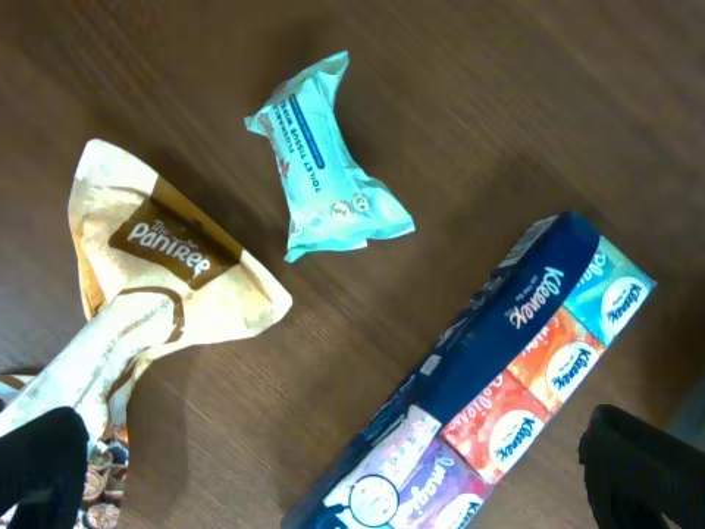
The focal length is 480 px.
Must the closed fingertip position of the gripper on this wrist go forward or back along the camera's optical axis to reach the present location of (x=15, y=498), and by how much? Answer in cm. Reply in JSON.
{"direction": "back", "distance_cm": 2.1}

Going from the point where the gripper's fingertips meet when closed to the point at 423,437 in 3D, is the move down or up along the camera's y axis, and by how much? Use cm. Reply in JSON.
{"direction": "down", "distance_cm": 6.1}

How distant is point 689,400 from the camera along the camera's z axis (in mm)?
343

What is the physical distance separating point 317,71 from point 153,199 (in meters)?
0.13

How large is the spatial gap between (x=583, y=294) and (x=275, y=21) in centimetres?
27.7

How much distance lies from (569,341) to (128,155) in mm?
288

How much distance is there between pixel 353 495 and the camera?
25.6 cm

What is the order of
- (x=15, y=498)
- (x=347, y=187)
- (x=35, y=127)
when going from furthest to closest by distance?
(x=35, y=127) → (x=347, y=187) → (x=15, y=498)

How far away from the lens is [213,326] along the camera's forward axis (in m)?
0.28

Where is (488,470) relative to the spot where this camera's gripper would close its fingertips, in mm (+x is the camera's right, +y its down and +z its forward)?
(77, 82, 172)

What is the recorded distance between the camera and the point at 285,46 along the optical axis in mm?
337

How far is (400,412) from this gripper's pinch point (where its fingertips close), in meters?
0.20

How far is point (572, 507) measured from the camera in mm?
332

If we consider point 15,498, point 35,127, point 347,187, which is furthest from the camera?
point 35,127

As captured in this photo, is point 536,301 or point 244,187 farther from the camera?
point 244,187

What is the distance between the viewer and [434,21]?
0.35m

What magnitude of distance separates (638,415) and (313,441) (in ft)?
0.78

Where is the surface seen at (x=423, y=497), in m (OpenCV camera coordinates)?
(0.038, 0.126, 0.256)

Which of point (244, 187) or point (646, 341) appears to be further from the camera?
point (646, 341)

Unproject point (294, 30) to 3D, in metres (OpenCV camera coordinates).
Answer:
(-0.041, -0.167, 0.339)

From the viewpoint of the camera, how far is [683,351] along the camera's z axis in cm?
35.5

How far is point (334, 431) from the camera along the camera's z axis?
1.034 feet

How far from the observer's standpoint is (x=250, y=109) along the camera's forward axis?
1.078ft

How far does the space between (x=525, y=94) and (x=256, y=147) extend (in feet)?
0.67

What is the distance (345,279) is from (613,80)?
26.3 centimetres

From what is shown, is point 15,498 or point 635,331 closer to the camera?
point 15,498

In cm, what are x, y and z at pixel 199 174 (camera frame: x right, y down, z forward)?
(-10.3, -6.0, 31.9)
